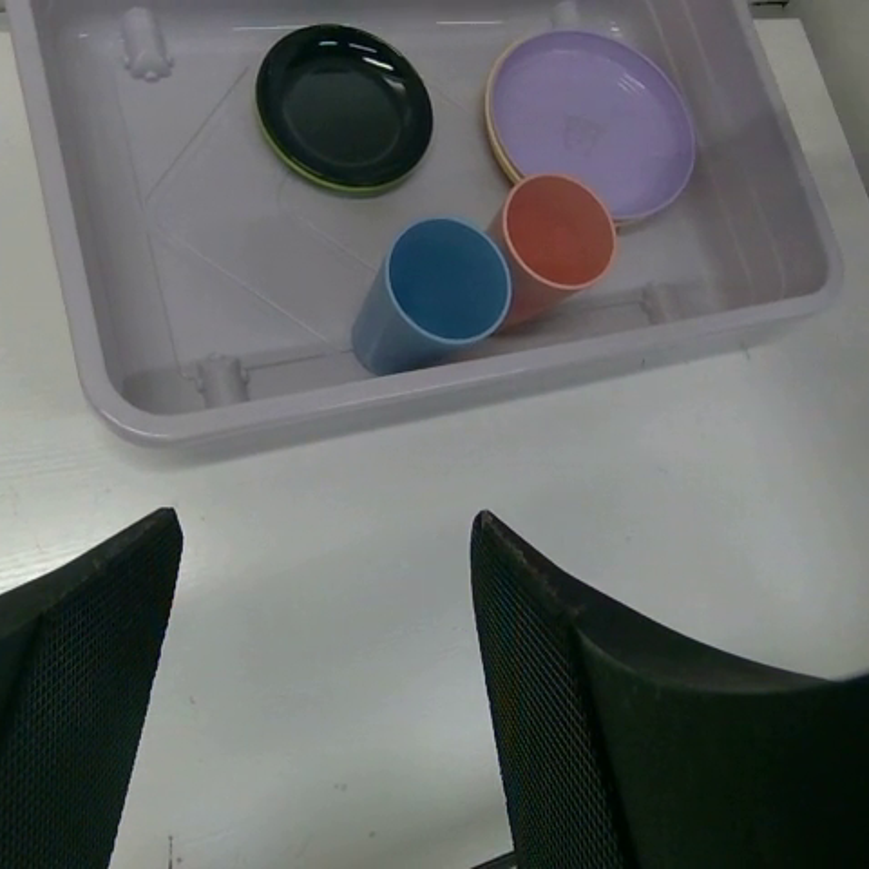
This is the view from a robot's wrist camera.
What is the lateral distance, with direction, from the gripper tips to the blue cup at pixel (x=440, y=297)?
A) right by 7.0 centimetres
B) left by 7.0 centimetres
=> A
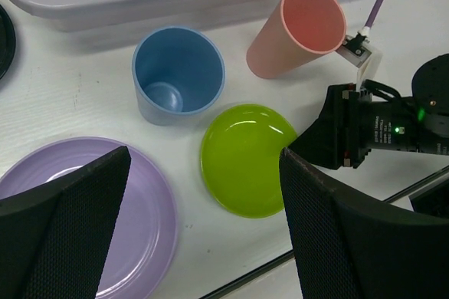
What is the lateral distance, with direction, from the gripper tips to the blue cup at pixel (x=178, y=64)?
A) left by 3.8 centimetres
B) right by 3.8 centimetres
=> A
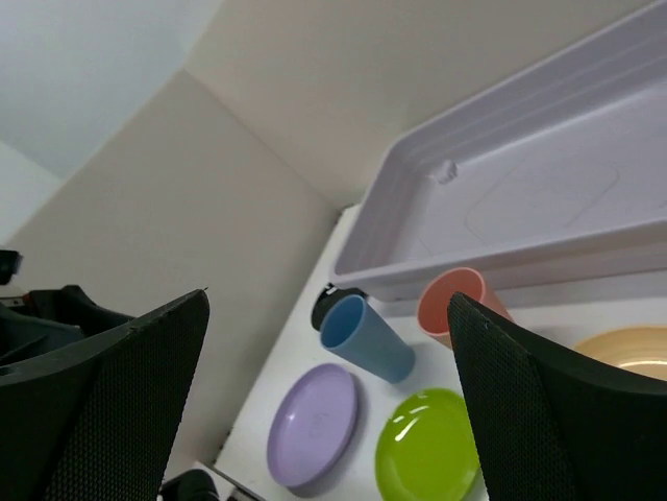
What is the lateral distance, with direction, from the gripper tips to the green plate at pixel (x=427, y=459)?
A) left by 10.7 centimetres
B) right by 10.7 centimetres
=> B
